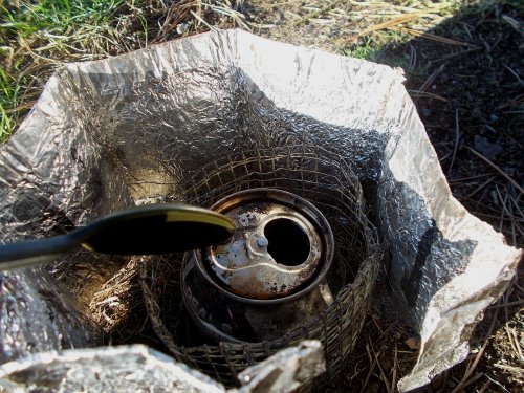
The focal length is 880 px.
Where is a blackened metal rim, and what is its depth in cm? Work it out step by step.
Pixel: (289, 203)
Endpoints: (192, 252), (330, 227)
Size in pixels = sqrt((330 - 192)^2 + (252 - 227)^2) = 140 px
True size ≈ 5.4 cm
Distance from the camera = focal length * true size / size in pixels = 880 * 5.4 / 140 = 33.9 cm
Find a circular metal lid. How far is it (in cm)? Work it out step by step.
Pixel: (269, 244)
Endpoints: (212, 273), (323, 217)
Size in pixels = sqrt((323 - 212)^2 + (273 - 217)^2) = 124 px
True size ≈ 4.7 cm
Distance from the camera = focal length * true size / size in pixels = 880 * 4.7 / 124 = 33.4 cm
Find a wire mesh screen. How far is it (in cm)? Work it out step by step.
Pixel: (343, 276)
Endpoints: (192, 366), (349, 165)
Size in pixels = sqrt((349 - 192)^2 + (366 - 165)^2) = 255 px
True size ≈ 10.3 cm
Distance from the camera = focal length * true size / size in pixels = 880 * 10.3 / 255 = 35.5 cm
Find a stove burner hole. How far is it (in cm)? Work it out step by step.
Pixel: (287, 242)
Endpoints: (271, 221), (301, 263)
Size in pixels = sqrt((301 - 271)^2 + (263 - 221)^2) = 52 px
True size ≈ 2.0 cm
Distance from the camera = focal length * true size / size in pixels = 880 * 2.0 / 52 = 33.8 cm
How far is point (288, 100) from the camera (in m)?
0.35
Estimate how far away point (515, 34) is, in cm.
42.0
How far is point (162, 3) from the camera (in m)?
0.43
